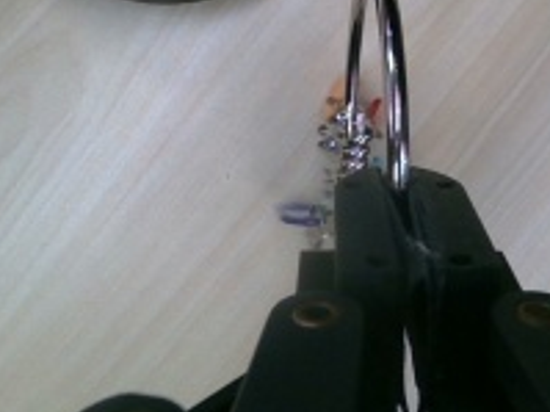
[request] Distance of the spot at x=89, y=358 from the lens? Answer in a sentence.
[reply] The camera is separated from the spot at x=89, y=358 by 28.1 centimetres.
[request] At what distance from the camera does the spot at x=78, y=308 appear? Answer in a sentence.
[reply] The spot at x=78, y=308 lies at roughly 27.8 centimetres from the camera.
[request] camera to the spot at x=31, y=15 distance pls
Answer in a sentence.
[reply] The distance from the camera to the spot at x=31, y=15 is 26.0 centimetres.
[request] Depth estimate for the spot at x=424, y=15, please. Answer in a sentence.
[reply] The spot at x=424, y=15 appears at a camera distance of 25.8 centimetres.
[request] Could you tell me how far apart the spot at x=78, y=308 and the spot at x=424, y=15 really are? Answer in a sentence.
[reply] The spot at x=78, y=308 and the spot at x=424, y=15 are 20.2 centimetres apart.
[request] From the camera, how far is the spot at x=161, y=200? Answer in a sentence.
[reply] The spot at x=161, y=200 sits 27.1 centimetres from the camera.
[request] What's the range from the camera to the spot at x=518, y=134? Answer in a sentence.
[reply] Along the camera's viewing axis, the spot at x=518, y=134 is 26.4 centimetres out.
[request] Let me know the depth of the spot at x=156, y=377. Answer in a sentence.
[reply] From where the picture was taken, the spot at x=156, y=377 is about 28.3 centimetres away.
